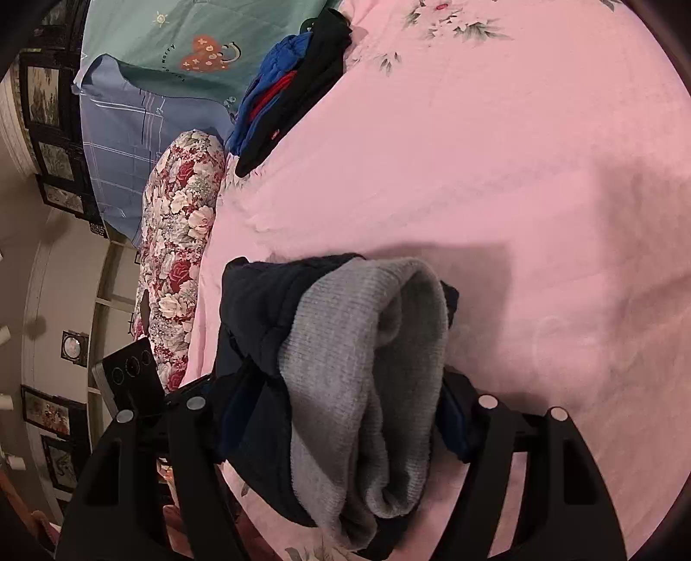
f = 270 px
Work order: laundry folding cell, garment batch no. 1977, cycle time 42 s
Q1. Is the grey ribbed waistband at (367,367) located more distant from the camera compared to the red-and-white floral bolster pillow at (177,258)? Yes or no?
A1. no

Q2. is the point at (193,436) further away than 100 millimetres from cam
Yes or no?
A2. no

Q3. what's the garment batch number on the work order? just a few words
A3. Batch no. 1977

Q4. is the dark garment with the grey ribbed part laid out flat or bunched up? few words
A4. Bunched up and folded over

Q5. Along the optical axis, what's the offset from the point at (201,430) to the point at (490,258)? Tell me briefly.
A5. Around 42 millimetres deeper.

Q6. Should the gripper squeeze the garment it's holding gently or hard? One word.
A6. Gently

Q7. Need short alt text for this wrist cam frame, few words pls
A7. Gripper holding dark and grey clothing over a pink bedsheet

